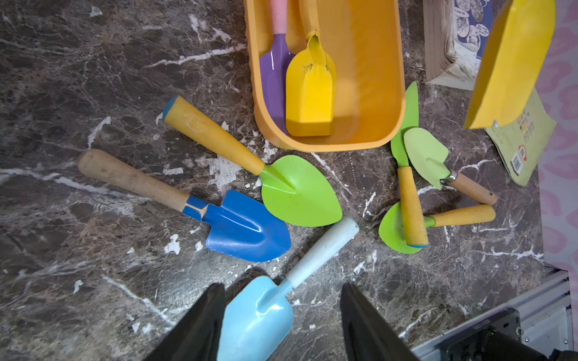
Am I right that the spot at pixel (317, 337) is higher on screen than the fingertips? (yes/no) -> No.
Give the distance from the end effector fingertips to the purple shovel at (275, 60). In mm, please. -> 219 millimeters.
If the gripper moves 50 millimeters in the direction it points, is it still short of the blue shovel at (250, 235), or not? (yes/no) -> Yes.
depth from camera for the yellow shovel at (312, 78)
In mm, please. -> 221 millimeters.
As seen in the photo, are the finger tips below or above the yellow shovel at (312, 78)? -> Below.
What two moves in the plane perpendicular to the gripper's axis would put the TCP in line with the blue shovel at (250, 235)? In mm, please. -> 36 millimeters to the left, 63 millimeters down.
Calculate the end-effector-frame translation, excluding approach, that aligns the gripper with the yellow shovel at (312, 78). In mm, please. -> 31 millimeters to the right, 81 millimeters up.
